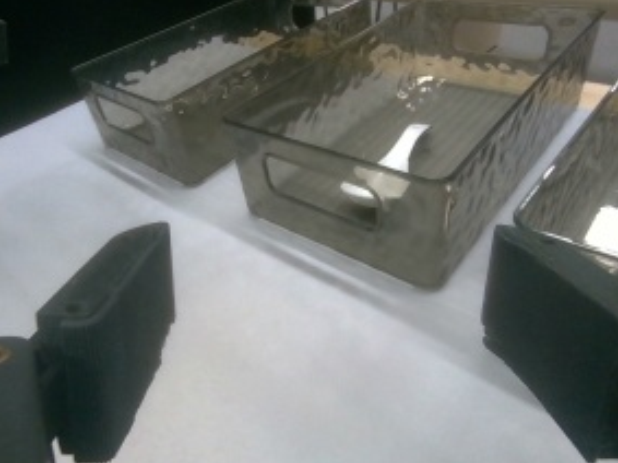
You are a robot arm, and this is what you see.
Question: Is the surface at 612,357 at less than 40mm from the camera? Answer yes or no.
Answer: no

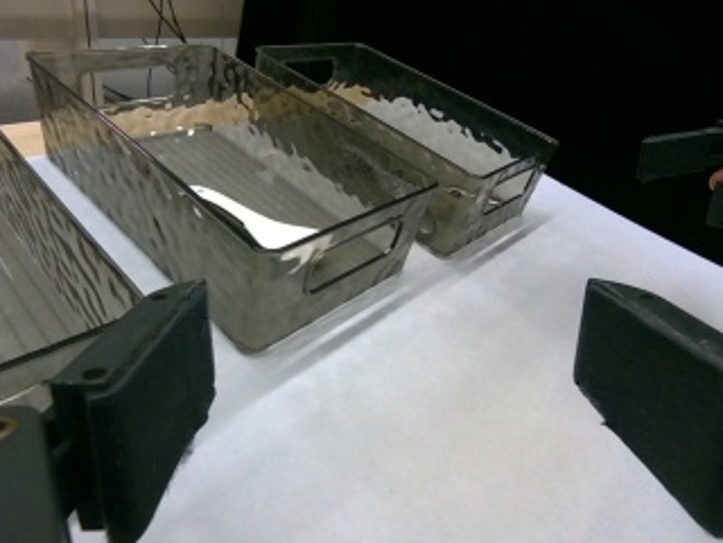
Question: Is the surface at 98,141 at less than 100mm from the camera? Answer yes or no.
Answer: no

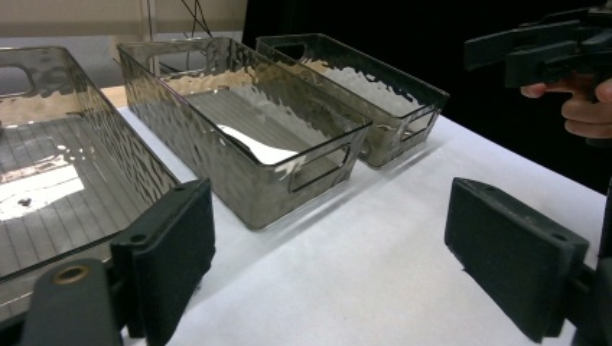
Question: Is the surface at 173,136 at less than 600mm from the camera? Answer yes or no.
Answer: yes

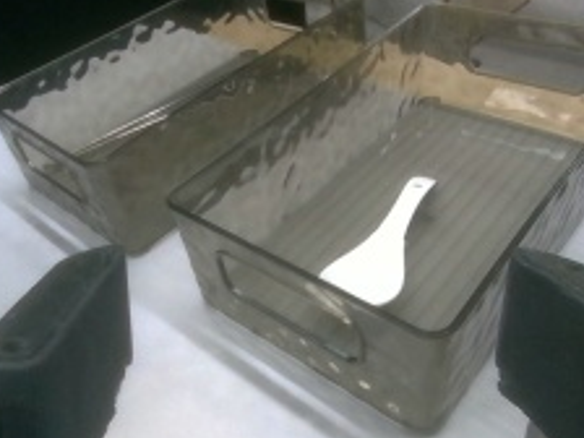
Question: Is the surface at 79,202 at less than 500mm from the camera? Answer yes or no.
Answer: yes

